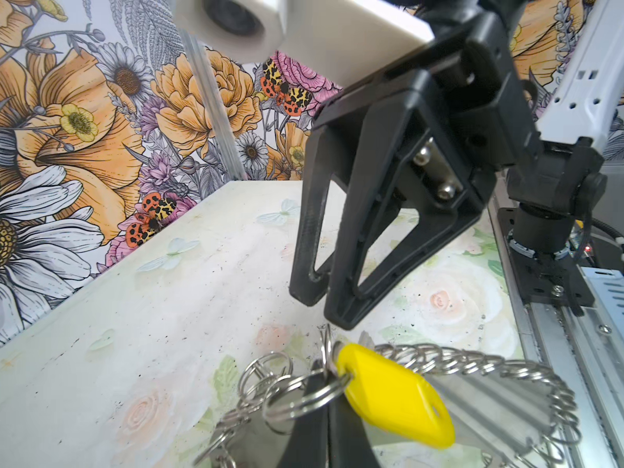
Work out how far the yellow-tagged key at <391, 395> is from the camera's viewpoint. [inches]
3 inches
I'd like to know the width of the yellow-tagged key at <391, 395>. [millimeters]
20 millimeters
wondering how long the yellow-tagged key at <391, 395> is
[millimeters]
42 millimeters
